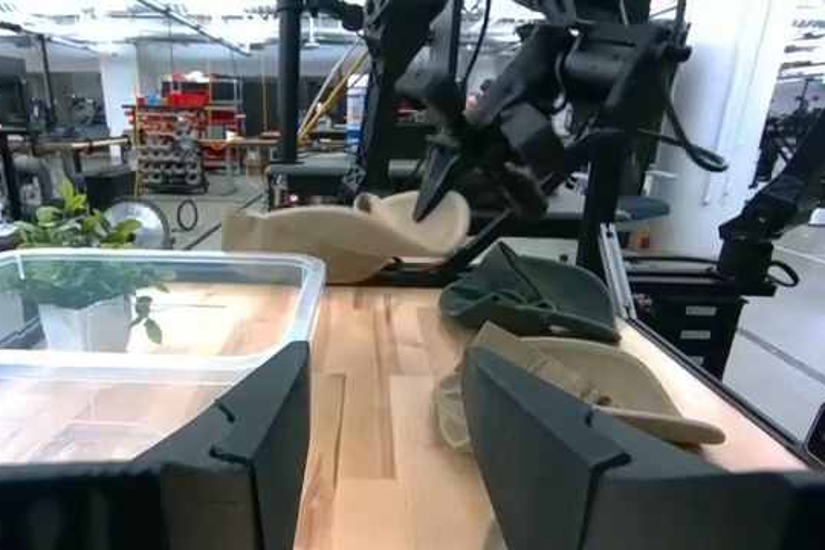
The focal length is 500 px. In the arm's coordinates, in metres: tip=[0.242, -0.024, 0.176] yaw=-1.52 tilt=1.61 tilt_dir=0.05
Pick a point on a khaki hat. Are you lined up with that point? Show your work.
Khaki hat: at (585, 367)
Spot straight below the gripper: below the picture
Offset right in the picture ≈ 0.196 m
Offset up in the picture ≈ 0.283 m
Picture right, in the arm's axes = (cos(yaw), sin(yaw)) = (cos(-1.52), sin(-1.52)) = (0.051, -0.999)
Picture up, in the arm's axes = (-sin(yaw), cos(yaw)) = (0.999, 0.051)
Move = offset right * picture right + offset up * picture up = 0.196 * (0.051, -0.999) + 0.283 * (0.999, 0.051) = (0.293, -0.181) m
Goal = tip + move = (0.242, -0.024) + (0.293, -0.181) = (0.535, -0.205) m
Length of the move = sqrt(0.293^2 + (-0.181)^2) = 0.344 m
Lined up (within 0.02 m)? 0.344 >= 0.02, so no
